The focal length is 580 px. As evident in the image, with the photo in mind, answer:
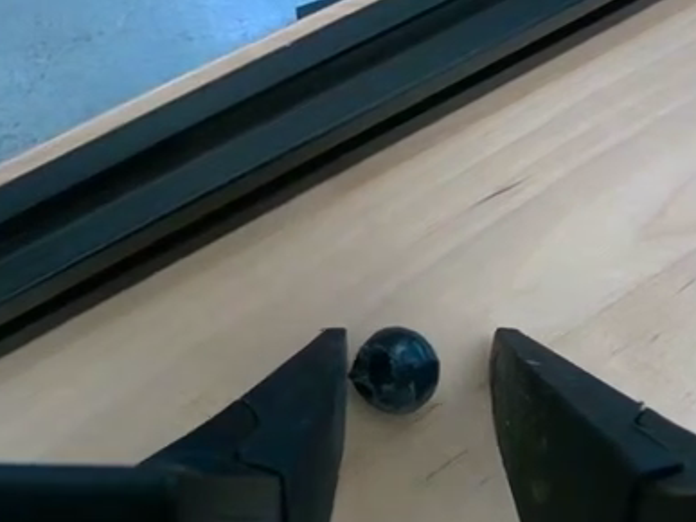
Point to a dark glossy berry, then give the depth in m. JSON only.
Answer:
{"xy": [392, 369], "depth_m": 0.097}

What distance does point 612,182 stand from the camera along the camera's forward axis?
11.8 cm

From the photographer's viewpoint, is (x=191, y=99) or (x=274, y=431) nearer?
(x=274, y=431)

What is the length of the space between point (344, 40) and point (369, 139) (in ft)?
0.065

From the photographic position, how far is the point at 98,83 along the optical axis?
1087 millimetres

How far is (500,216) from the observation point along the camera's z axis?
0.376ft

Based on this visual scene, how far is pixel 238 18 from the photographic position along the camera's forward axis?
1146 millimetres

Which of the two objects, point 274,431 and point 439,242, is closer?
point 274,431

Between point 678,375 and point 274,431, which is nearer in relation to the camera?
point 274,431

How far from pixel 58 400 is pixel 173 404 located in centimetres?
1.9

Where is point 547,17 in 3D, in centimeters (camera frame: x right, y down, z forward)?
(4.1, -5.0, 11.7)

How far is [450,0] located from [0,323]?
10.1 centimetres

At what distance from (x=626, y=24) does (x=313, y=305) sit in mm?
94

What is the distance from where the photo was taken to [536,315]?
110 mm

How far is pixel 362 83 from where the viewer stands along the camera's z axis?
4.28 inches

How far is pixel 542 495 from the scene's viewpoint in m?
0.079

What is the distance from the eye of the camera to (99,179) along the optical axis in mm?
100

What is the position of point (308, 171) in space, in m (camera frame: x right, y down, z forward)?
(-0.008, -0.018, 0.115)
